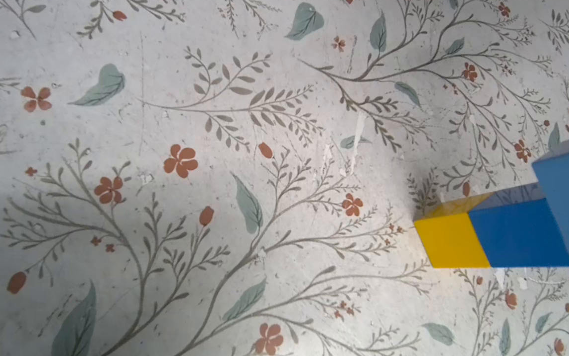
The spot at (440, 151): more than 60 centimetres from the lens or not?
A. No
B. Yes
A
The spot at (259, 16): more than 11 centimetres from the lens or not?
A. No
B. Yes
B
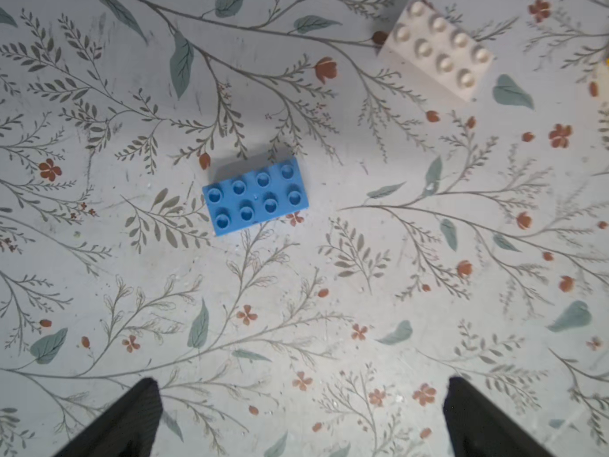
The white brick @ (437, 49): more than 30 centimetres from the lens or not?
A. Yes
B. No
B
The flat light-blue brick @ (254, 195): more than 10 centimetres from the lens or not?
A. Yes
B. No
A
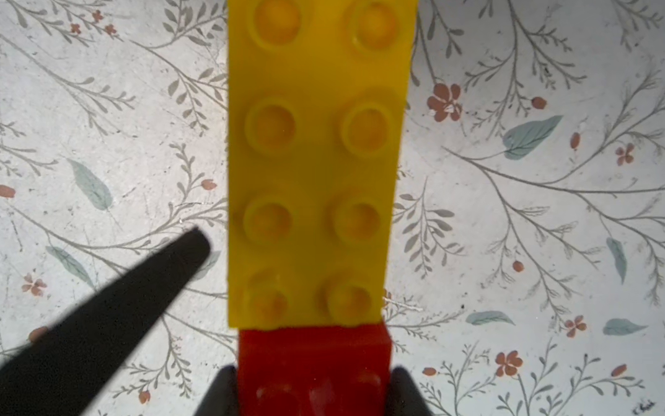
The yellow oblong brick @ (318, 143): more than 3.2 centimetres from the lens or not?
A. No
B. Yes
B
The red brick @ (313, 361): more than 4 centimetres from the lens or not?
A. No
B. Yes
B
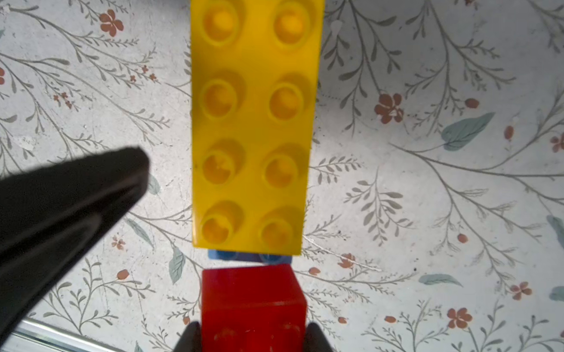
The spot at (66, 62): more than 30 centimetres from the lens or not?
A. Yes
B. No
B
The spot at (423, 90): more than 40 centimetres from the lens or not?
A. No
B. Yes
A
